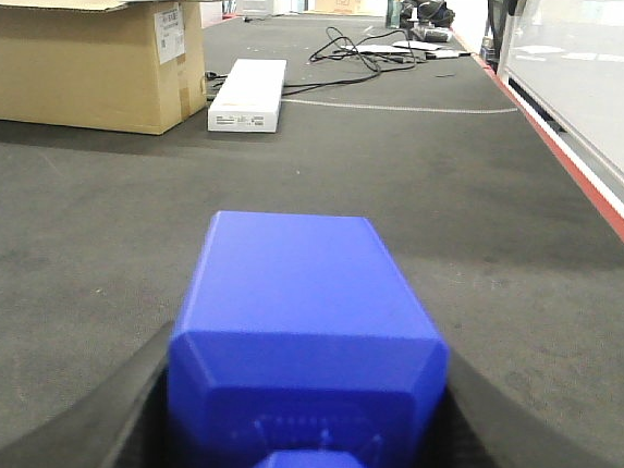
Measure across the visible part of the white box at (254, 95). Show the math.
Real size ≈ 13.7 cm
Opposite edges: (217, 94), (280, 96)
Apparent size = sqrt((280 - 217)^2 + (96 - 94)^2) = 63 px
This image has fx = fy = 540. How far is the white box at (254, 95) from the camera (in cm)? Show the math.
Distance from the camera = focal length * real size / apparent size = 540 * 13.7 / 63 = 117.4 cm
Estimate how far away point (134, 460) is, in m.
0.08
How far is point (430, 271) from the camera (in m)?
0.63
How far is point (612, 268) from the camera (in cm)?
64.2
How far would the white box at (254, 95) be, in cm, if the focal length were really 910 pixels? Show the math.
Distance from the camera = focal length * real size / apparent size = 910 * 13.7 / 63 = 197.9 cm
